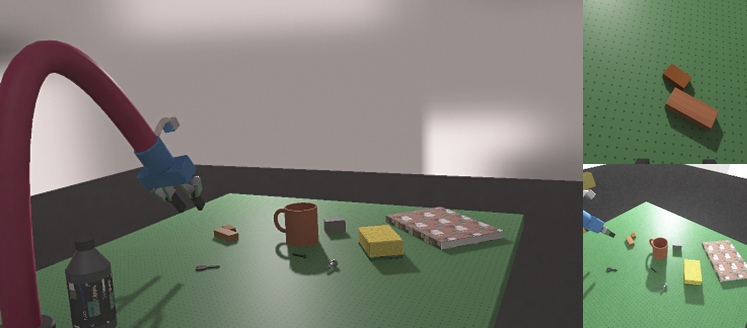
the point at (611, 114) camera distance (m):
0.267
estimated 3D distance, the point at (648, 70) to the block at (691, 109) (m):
0.085
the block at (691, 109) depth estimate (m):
0.265
